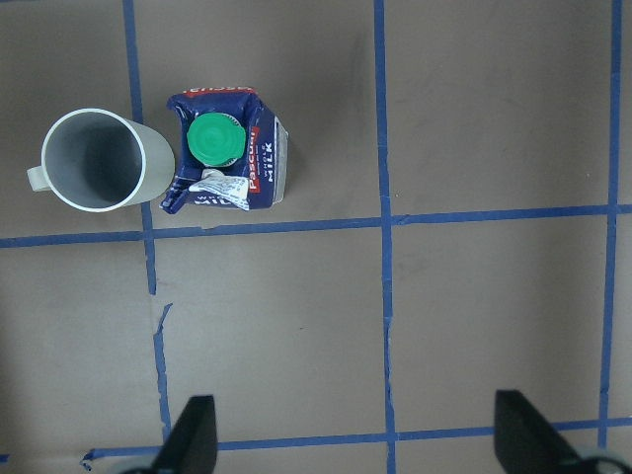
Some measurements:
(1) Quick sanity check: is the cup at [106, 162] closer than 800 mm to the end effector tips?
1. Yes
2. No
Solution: 1
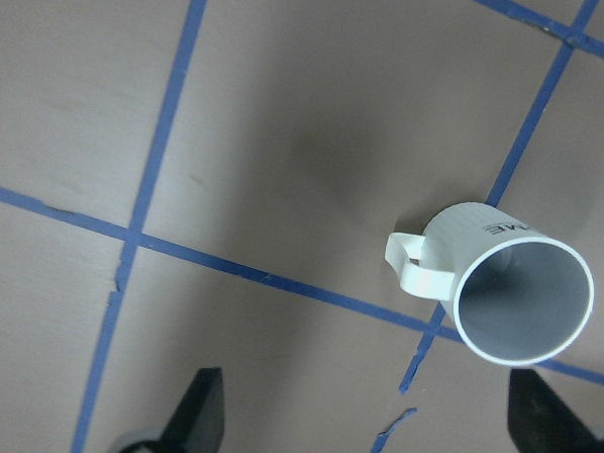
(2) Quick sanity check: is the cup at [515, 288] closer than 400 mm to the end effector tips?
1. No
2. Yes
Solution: 2
